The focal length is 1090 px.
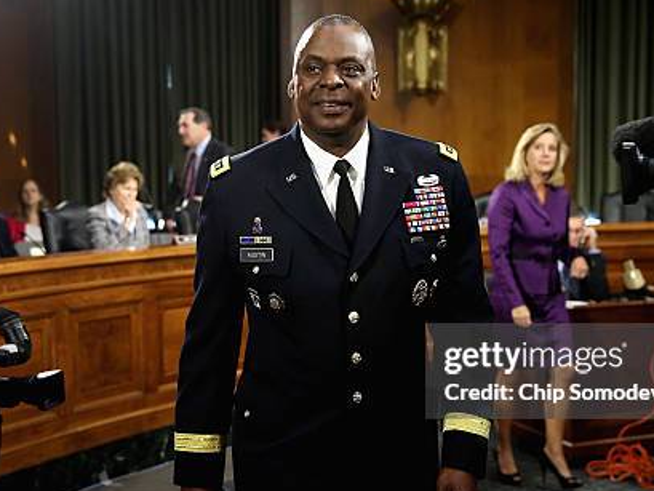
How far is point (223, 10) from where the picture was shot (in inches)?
325

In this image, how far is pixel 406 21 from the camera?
8.10m

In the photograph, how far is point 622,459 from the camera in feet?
14.3

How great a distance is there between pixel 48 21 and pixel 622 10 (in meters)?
4.42

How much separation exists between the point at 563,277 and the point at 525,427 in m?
0.67

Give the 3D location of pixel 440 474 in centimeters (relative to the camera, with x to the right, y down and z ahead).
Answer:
(19, 38, 180)

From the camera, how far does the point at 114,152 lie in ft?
26.4

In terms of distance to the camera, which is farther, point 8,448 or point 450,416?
point 8,448

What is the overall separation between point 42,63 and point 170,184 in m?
1.30

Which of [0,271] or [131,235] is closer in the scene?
[0,271]

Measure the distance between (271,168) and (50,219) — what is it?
12.2 feet

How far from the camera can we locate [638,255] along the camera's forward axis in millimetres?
5684

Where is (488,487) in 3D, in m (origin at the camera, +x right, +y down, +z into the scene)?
(0.62, 0.93, 4.16)

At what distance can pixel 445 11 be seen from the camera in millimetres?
8145

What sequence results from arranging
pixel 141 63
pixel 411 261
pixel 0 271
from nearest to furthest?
pixel 411 261 < pixel 0 271 < pixel 141 63

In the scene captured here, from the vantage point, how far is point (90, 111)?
26.0 feet

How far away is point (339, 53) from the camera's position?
170 centimetres

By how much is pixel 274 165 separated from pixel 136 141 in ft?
21.2

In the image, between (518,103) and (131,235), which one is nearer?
(131,235)

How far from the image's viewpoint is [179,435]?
179 cm

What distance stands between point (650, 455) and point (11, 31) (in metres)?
5.57

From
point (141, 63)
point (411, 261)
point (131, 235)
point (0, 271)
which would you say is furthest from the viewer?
point (141, 63)

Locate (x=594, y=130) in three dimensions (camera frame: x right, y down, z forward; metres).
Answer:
(2.14, -0.92, 8.75)
